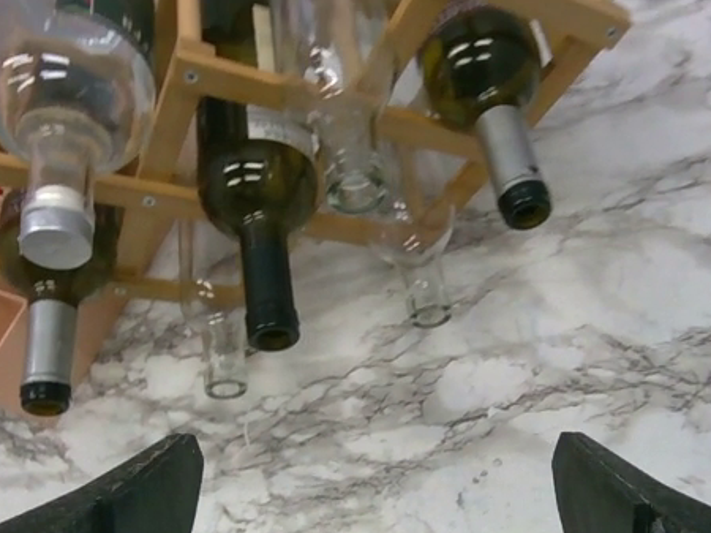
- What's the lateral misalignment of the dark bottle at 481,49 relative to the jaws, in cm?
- 5.0 centimeters right.
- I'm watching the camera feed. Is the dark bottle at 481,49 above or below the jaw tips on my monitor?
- Above.
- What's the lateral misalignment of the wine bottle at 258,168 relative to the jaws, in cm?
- 8.0 centimeters left.
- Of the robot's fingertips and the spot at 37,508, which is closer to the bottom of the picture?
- The spot at 37,508.
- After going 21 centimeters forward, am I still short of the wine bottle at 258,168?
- Yep.
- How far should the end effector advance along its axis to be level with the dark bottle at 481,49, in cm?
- 30.8 centimeters.
